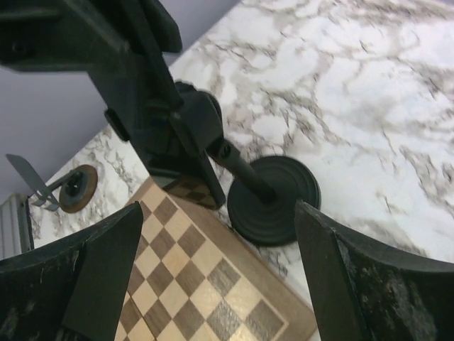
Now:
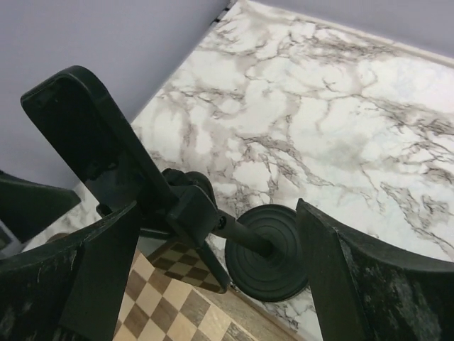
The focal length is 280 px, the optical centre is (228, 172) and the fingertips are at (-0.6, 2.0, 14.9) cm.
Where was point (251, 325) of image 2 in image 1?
[241, 262]
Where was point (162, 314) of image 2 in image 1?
[161, 242]
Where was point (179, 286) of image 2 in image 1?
[181, 220]
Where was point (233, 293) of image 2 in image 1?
[229, 231]
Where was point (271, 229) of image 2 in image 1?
[277, 178]
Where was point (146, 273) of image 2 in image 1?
[153, 205]
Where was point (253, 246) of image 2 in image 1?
[256, 188]
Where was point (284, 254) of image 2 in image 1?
[285, 204]
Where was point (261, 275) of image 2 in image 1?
[259, 221]
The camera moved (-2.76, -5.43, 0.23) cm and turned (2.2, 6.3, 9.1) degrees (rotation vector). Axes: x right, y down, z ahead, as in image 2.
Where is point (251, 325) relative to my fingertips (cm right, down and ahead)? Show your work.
Same point in image 1: (241, 262)
Lens distortion: small
Corrected for the turn = (241, 262) rotated by (-2.2, -6.3, -9.1) degrees = (225, 273)
Shift in y = 273 - 325 = -52 px
Pixels from centre = 273 - 172 = 101 px
Depth = (focal length * move down - pixels from centre * move ahead) / shift = (280 * (-5.43) - 101 * 0.23) / (-52) = (-1520.4 - 23.23) / (-52) = -1543.63 / (-52) = 29.7 cm
Right of the camera: about 2.4 cm
Down from the camera: about 16.5 cm
From the fingertips = (right, down, depth) - fingertips = (2.4, 16.5, 29.7) - (-0.6, 2.0, 14.9) = (3.0, 14.5, 14.8) cm
If I closed now, would that point be between the fingertips? no
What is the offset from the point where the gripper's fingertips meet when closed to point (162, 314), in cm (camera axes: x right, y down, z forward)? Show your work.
Same point in image 1: (161, 242)
Lens distortion: small
Corrected for the turn = (161, 242) rotated by (-2.2, -6.3, -9.1) degrees = (140, 269)
Shift in y = 269 - 314 = -45 px
Pixels from centre = 269 - 172 = 97 px
Depth = (focal length * move down - pixels from centre * move ahead) / shift = (280 * (-5.43) - 97 * 0.23) / (-45) = (-1520.4 - 22.31) / (-45) = -1542.71 / (-45) = 34.3 cm
Right of the camera: about -8.2 cm
Down from the camera: about 17.7 cm
From the fingertips = (right, down, depth) - fingertips = (-8.2, 17.7, 34.3) - (-0.6, 2.0, 14.9) = (-7.6, 15.7, 19.4) cm
If I closed now, would that point be between the fingertips? no
